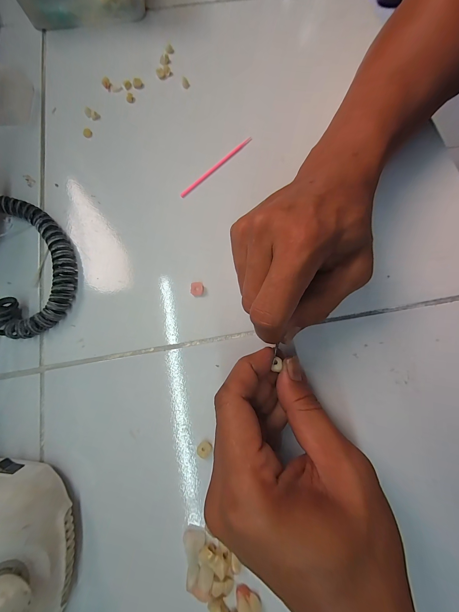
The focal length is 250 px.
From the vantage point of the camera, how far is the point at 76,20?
24.8cm

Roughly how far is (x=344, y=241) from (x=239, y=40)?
390 mm

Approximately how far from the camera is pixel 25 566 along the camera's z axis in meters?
0.136

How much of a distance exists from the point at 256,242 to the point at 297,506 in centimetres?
13.5

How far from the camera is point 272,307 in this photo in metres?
0.145

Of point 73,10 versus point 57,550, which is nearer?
point 57,550

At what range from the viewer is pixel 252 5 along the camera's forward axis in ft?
0.963

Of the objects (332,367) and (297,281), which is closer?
(297,281)

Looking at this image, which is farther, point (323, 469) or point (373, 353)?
point (373, 353)

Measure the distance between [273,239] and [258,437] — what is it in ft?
0.357

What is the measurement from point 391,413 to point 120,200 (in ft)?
1.760

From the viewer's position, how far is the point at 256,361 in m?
0.166

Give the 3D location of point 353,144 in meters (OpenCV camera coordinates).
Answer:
(0.089, -0.119, 0.182)

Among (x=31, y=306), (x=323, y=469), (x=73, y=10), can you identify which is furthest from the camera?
(x=73, y=10)

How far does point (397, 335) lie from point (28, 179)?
1.188 ft

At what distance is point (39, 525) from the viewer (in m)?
0.143

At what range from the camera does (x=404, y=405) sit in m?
0.209

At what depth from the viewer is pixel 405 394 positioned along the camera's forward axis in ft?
0.689

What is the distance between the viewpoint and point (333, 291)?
0.170 m

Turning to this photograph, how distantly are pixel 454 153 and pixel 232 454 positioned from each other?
1.595 metres

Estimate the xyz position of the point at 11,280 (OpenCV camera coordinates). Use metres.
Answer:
(-0.190, -0.023, 0.199)

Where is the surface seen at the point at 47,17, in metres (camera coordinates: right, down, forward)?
(-0.203, -0.323, 0.240)

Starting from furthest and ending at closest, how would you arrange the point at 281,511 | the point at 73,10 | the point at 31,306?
1. the point at 73,10
2. the point at 31,306
3. the point at 281,511
